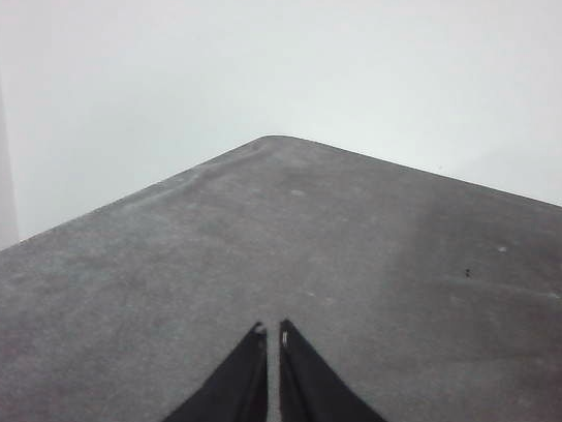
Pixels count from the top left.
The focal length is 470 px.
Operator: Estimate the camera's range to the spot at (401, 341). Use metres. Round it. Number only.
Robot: 0.35
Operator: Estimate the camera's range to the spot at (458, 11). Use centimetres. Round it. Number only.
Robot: 62
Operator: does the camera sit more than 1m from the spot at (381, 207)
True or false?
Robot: false
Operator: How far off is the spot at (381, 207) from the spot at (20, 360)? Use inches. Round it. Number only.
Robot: 16
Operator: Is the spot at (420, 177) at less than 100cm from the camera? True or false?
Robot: true
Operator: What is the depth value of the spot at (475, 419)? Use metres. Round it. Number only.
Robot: 0.29
